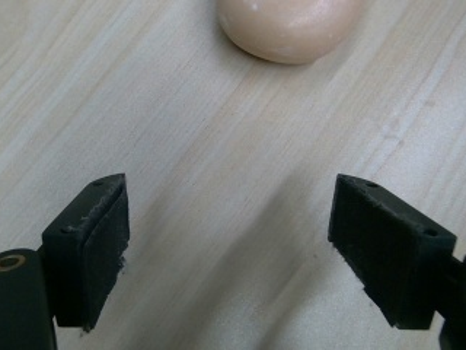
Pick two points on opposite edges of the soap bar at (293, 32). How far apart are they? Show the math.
Physical size ≈ 4.5 cm
Endpoints: (226, 32), (348, 32)
Size in the image = 348 − 226 = 122 px
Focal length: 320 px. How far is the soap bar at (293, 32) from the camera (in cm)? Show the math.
Depth = focal length × physical size ÷ size in the image = 320 × 4.5 ÷ 122 = 11.8 cm
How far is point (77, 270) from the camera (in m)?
0.066
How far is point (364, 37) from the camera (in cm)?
13.4
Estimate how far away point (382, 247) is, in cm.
7.4
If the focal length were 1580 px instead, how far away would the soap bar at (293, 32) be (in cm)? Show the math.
Depth = focal length × physical size ÷ size in the image = 1580 × 4.5 ÷ 122 = 58.3 cm
